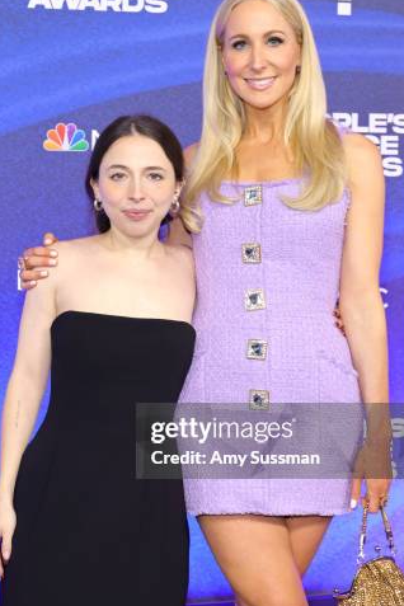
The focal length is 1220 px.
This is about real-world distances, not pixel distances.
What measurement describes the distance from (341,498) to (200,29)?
73.8 inches

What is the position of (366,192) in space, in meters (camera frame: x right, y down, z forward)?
(0.38, -0.25, 2.81)

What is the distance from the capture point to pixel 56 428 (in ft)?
8.30

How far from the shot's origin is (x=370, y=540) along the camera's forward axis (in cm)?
426

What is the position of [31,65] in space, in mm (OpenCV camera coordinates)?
(-549, -764, 3924)

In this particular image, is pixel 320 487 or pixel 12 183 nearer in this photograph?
pixel 320 487

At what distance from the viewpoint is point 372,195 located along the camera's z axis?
9.24 ft

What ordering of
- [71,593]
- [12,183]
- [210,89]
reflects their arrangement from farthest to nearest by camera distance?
[12,183]
[210,89]
[71,593]

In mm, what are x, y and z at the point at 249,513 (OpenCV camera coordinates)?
(106, 467, 2699)

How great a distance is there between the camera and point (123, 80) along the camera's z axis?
157 inches

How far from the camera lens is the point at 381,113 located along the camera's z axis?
13.6 ft

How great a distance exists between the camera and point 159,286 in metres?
2.70

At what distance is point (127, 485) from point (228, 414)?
12.2 inches

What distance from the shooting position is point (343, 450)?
2.77 metres

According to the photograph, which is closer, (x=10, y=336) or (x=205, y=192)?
(x=205, y=192)

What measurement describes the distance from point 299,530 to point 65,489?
1.92 ft

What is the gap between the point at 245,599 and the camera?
8.83 ft

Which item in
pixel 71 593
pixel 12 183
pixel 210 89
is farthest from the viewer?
pixel 12 183

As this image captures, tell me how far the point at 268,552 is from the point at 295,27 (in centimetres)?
120

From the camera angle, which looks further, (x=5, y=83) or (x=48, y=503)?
(x=5, y=83)

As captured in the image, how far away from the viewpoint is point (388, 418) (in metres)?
2.80

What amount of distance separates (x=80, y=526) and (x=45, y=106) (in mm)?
1826

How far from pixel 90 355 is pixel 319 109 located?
0.82 metres
